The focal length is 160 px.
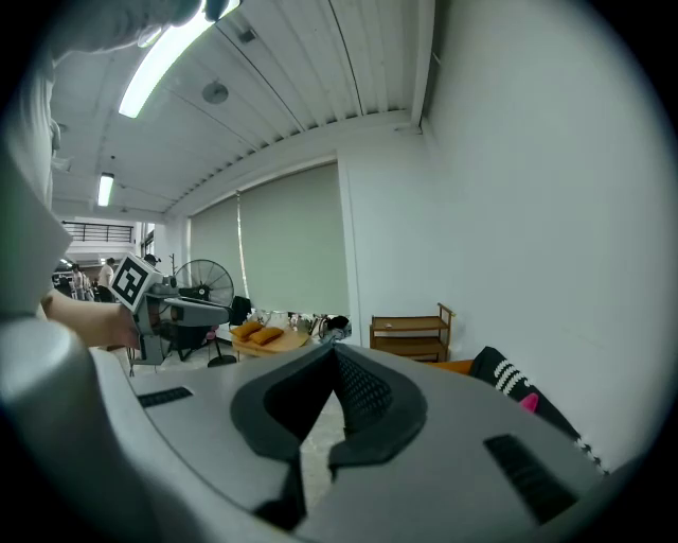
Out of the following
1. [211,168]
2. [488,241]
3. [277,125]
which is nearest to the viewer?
[488,241]

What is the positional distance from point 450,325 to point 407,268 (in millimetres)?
634

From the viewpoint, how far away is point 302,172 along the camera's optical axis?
1.867 m

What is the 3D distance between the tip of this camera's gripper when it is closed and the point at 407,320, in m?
1.494

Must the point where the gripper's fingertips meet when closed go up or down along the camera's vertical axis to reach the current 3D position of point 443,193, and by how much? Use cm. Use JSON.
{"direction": "up", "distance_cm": 73.7}

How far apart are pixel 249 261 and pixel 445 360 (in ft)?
8.749

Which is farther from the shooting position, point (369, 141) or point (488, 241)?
point (369, 141)

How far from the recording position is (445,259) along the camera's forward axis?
136.3 centimetres

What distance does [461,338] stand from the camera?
3.813 ft

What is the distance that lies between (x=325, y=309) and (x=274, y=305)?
779 mm

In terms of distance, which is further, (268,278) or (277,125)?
(268,278)

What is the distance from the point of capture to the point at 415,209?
1.417 m

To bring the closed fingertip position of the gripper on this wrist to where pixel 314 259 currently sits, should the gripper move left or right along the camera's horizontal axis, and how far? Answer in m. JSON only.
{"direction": "left", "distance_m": 0.306}

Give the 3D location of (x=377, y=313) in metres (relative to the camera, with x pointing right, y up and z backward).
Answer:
(0.378, -0.482, -1.571)

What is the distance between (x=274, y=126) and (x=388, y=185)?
1.451 m

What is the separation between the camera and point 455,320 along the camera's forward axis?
1.234 metres

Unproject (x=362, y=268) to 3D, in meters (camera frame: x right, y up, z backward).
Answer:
(0.225, -0.028, -1.597)

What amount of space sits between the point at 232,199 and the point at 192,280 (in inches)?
57.95

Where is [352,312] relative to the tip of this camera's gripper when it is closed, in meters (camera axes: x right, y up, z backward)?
(0.131, -0.435, -1.539)

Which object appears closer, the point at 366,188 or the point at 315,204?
the point at 366,188

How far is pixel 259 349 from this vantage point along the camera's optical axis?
56.48 inches

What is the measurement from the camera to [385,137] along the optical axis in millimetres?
1445

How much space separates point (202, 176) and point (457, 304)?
3859 mm

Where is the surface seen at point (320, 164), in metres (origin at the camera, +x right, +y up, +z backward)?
(-0.248, 1.250, -1.781)

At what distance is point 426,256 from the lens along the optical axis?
141.4 centimetres

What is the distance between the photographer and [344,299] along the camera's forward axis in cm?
179.0

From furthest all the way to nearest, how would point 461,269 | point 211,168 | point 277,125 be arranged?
point 211,168 > point 277,125 > point 461,269
